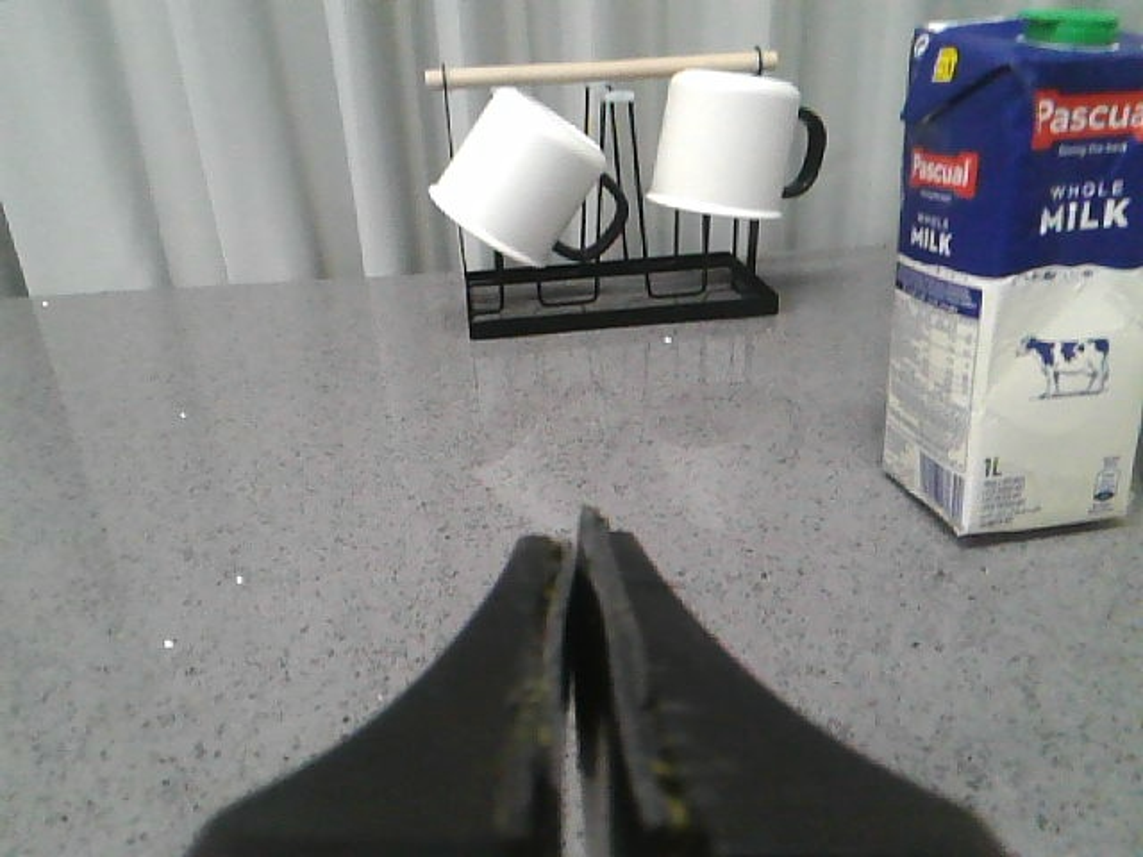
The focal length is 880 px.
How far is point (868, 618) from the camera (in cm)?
33.3
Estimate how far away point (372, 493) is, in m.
0.436
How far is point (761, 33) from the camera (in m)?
0.681
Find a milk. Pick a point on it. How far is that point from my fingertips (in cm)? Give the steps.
Where the fingertips would meet: at (569, 643), depth ≈ 11.6 cm
Milk: at (1013, 409), depth ≈ 34.7 cm
Forward = object depth − fingertip depth = 34.7 − 11.6 = 23.1 cm
Right of the fingertips ≈ 17.3 cm
Down from the fingertips ≈ -2.6 cm
Distance = √(forward² + right² + down²) = √(23.1² + 17.3² + (-2.6)²) = 29.0 cm
